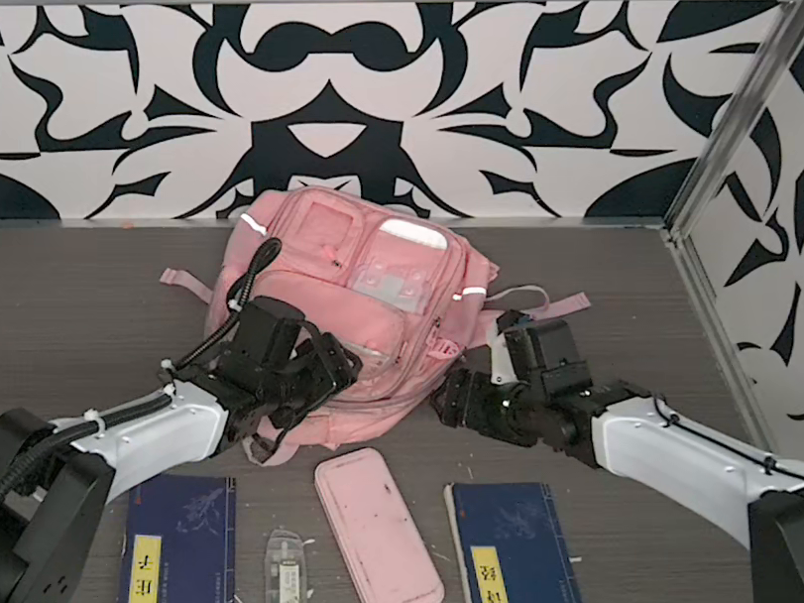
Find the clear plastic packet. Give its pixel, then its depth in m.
(285, 553), 0.885 m
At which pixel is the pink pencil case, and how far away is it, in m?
(394, 572), 0.856 m
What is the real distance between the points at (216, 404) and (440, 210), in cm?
74.5
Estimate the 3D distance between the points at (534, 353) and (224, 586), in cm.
43.5
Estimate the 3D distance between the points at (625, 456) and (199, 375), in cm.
38.0
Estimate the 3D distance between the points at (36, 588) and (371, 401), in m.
0.56
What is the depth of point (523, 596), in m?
0.85
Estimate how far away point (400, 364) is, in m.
1.01
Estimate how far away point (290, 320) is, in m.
0.74
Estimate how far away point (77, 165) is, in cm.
119.5
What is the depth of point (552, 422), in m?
0.69
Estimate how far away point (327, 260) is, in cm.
113.6
